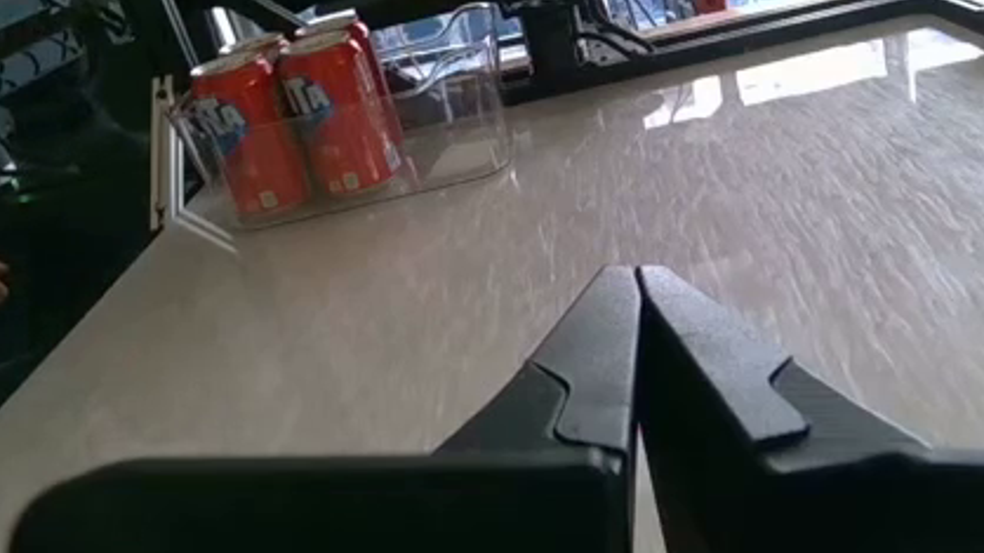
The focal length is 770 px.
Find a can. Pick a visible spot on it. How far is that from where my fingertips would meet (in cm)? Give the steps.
Where the fingertips would meet: at (640, 297), depth ≈ 10.9 cm
Can: at (238, 114), depth ≈ 58.6 cm
Forward = object depth − fingertip depth = 58.6 − 10.9 = 47.7 cm
Right of the fingertips ≈ -26.2 cm
Down from the fingertips ≈ -5.9 cm
Straight-line distance = √(forward² + right² + down²) = √(47.7² + (-26.2)² + (-5.9)²) = 54.7 cm
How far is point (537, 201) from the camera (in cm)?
54.8
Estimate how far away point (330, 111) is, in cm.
58.2
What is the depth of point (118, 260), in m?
0.622
